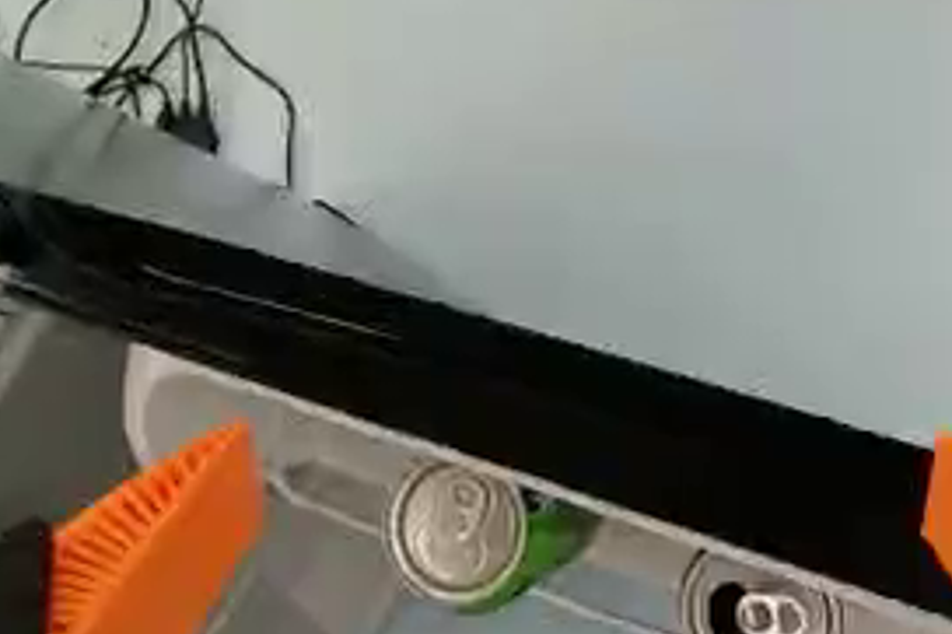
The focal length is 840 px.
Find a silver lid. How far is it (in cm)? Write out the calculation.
Location: (456, 523)
Edge pixels: (393, 513), (519, 555)
Size in pixels = sqrt((519 - 393)^2 + (555 - 513)^2) = 133 px
True size ≈ 5.0 cm
Distance = focal length * true size / size in pixels = 840 * 5.0 / 133 = 31.6 cm
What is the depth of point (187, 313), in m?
0.279
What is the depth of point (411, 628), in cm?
102.5
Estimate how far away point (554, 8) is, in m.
1.160
